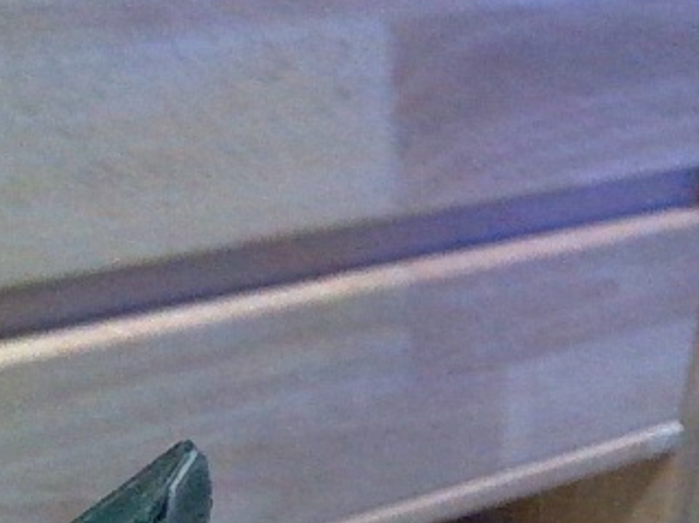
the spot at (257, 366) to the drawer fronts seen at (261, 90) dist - 11.6 centimeters.
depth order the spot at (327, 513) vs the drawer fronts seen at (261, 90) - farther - The spot at (327, 513).
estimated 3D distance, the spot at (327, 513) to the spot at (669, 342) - 19.3 centimeters.
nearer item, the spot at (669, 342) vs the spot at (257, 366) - The spot at (257, 366).
